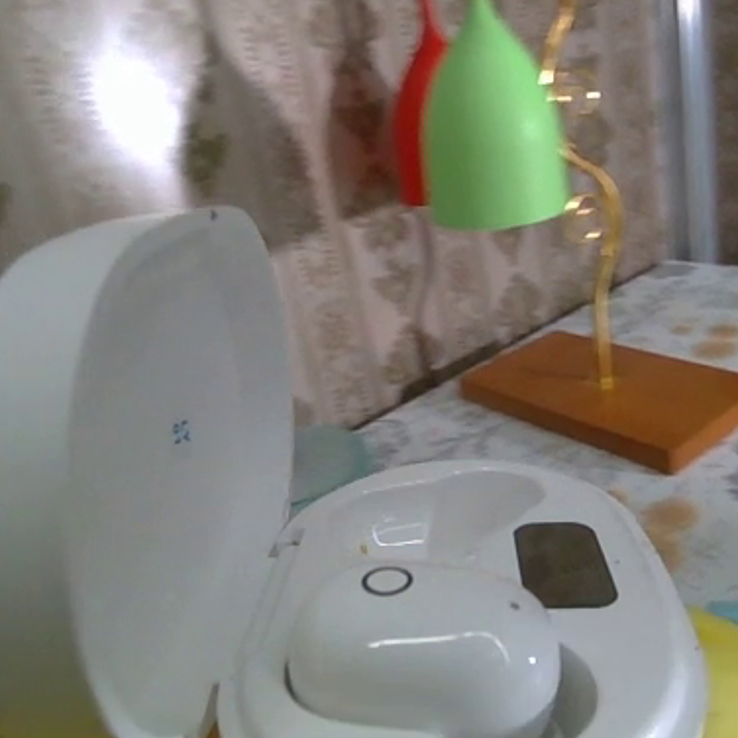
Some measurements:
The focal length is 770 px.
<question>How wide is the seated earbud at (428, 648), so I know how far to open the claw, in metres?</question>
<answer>0.013 m</answer>
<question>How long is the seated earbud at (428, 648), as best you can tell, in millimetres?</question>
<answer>21 mm</answer>
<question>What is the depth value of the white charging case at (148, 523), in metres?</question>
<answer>0.069 m</answer>
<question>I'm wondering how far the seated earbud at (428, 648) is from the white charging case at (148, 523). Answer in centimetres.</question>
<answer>3.0 cm</answer>
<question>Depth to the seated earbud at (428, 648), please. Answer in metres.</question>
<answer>0.056 m</answer>
